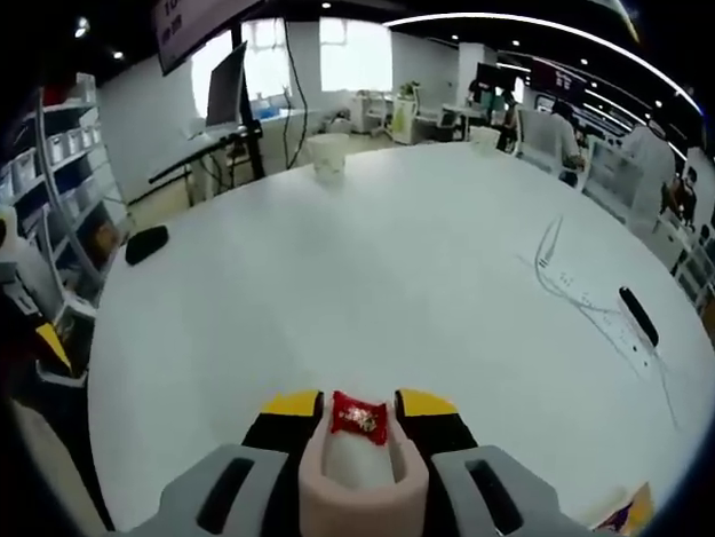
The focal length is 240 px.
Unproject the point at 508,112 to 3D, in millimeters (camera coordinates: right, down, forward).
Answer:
(2377, -2517, 2706)

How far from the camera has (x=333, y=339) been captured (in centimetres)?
19.4

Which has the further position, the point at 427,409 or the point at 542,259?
the point at 542,259

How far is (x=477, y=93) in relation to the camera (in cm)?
279.9

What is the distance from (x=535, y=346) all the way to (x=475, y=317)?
0.070 metres

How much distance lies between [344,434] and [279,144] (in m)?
2.104

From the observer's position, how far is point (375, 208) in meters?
0.348

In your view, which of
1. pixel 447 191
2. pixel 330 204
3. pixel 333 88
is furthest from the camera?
pixel 333 88

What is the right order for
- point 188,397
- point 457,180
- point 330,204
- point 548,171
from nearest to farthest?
point 188,397, point 330,204, point 457,180, point 548,171

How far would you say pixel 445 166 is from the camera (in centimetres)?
50.7

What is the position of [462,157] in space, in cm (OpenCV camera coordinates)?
(29.3, -31.5, 58.6)

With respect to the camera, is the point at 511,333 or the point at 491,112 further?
the point at 491,112

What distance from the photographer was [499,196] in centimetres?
40.1

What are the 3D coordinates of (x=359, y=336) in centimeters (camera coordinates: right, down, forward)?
(0.2, 5.6, 19.5)

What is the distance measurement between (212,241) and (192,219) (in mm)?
123

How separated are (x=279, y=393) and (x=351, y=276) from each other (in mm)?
134

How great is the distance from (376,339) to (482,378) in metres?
0.093

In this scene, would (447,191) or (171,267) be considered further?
(447,191)

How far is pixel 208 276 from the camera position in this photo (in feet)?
0.832

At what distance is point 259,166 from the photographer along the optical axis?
692 millimetres

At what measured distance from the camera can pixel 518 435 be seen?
118 mm

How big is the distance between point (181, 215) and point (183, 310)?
28.5 cm

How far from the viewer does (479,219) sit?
1.084 ft
